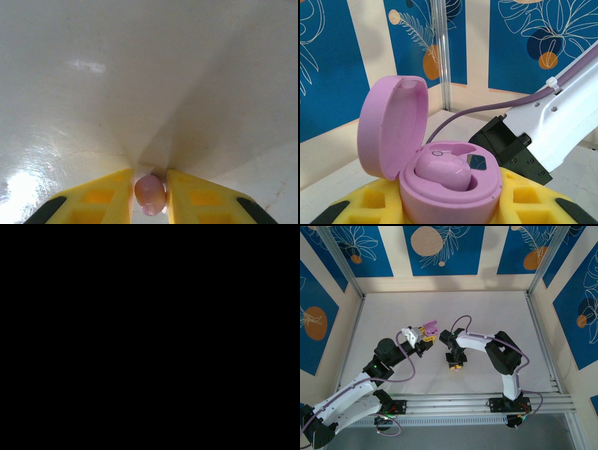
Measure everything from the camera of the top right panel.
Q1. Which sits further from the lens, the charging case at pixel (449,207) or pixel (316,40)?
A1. Pixel (316,40)

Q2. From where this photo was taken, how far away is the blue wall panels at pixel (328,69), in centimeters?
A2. 52.7 centimeters

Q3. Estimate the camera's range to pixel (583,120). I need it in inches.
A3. 6.6 inches

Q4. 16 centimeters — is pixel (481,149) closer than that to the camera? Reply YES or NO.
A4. YES

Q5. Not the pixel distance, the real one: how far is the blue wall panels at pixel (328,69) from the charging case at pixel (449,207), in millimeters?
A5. 608 millimeters

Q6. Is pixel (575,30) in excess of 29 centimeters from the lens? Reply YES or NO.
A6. YES

